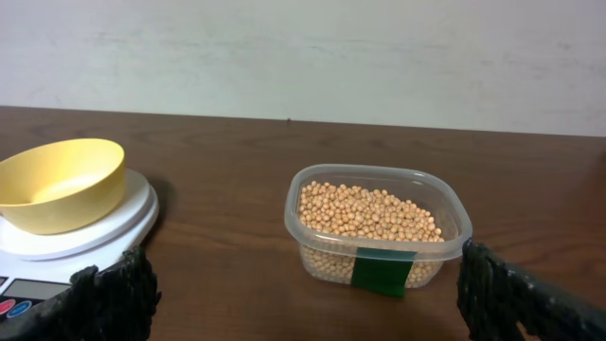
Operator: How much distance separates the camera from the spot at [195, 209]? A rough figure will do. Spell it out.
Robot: thirty-eight centimetres
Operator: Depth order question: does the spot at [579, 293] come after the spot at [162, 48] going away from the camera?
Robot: nope
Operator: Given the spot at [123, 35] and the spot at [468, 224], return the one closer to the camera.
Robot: the spot at [468, 224]
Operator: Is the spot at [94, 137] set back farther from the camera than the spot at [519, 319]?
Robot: yep
